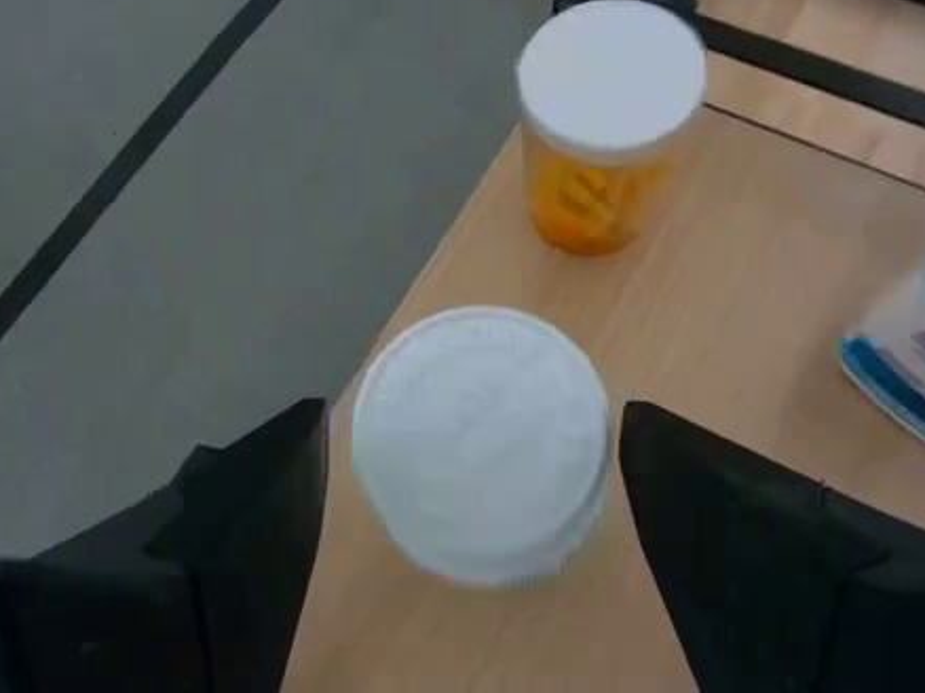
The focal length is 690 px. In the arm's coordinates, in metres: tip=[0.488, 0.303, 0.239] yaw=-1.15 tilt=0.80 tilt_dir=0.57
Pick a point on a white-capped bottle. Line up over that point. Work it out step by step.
White-capped bottle: pixel (480, 440)
Going straight down, the gripper lands at: (488, 438)
Gap right in the picture ≈ -0.001 m
Gap up in the picture ≈ -0.001 m
Picture right, in the arm's axes = (cos(yaw), sin(yaw)) = (cos(-1.15), sin(-1.15)) = (0.408, -0.913)
Picture up, in the arm's axes = (-sin(yaw), cos(yaw)) = (0.913, 0.408)
Move = gap right * picture right + gap up * picture up = -0.001 * (0.408, -0.913) + (-0.001) * (0.913, 0.408) = (-0.001, 0.001) m
Target = tip + move = (0.488, 0.303) + (-0.001, 0.001) = (0.487, 0.304) m
Distance to move = sqrt((-0.001)^2 + 0.001^2) = 0.001 m
Already lined up (within 0.02 m)? 0.001 < 0.02, so yes
